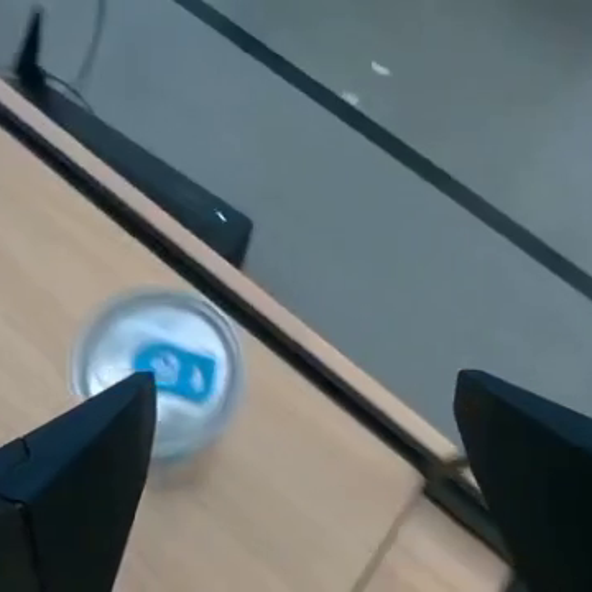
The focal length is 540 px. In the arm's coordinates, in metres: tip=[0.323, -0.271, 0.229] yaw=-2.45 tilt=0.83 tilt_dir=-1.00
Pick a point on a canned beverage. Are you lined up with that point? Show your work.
Canned beverage: at (161, 334)
Where the gripper would land if lowered straight down: (235, 496)
Gap right in the image ≈ -0.035 m
Gap up in the image ≈ 0.034 m
Image right, in the arm's axes = (cos(yaw), sin(yaw)) = (cos(-2.45), sin(-2.45)) = (-0.770, -0.638)
Image up, in the arm's axes = (-sin(yaw), cos(yaw)) = (0.638, -0.770)
Move = gap right · image right + gap up · image up = -0.035 · (-0.770, -0.638) + 0.034 · (0.638, -0.770) = (0.049, -0.004) m
Target = tip + move = (0.323, -0.271) + (0.049, -0.004) = (0.372, -0.275) m
Distance to move = √(0.049² + (-0.004)²) = 0.049 m
Lined up (within 0.02 m)? 0.049 ≥ 0.02, so no
